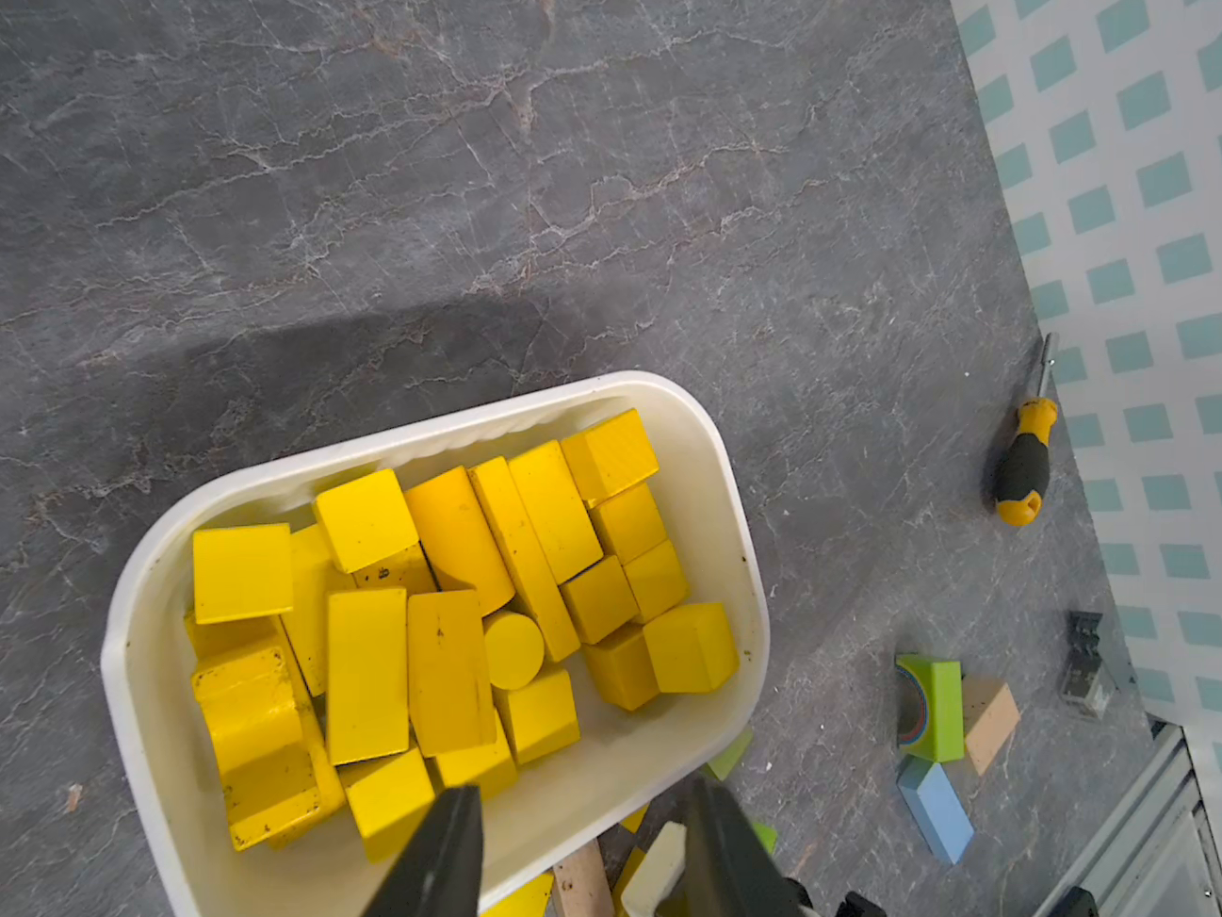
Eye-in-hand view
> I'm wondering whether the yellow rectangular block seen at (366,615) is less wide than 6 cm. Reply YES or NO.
YES.
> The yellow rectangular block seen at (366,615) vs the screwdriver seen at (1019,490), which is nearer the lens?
The yellow rectangular block.
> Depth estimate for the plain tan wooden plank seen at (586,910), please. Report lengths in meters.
0.301 m.
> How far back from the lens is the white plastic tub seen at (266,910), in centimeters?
21.7 cm.
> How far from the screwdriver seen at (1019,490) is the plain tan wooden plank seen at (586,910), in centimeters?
41.8 cm.
